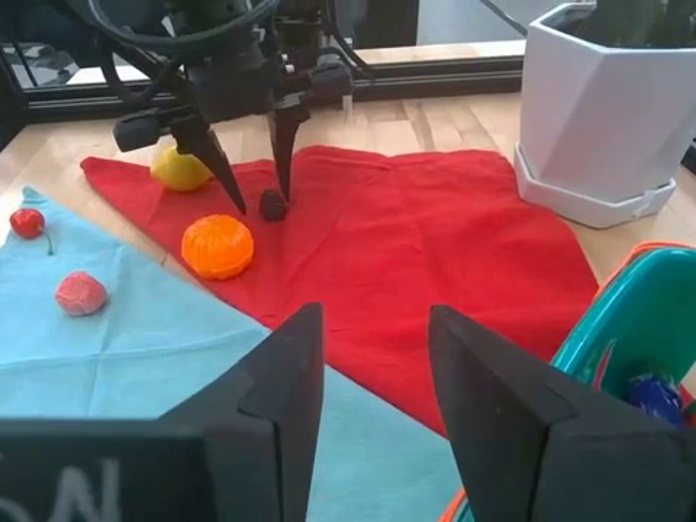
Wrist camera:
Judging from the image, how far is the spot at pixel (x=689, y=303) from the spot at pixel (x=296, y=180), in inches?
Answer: 12 in
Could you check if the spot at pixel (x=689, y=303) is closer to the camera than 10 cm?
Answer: nope
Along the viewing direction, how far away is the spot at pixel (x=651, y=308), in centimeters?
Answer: 24 cm
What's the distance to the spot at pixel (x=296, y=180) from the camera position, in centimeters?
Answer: 44 cm
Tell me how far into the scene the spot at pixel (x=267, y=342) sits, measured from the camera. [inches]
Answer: 3 in
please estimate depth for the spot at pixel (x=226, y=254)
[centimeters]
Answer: 34 cm
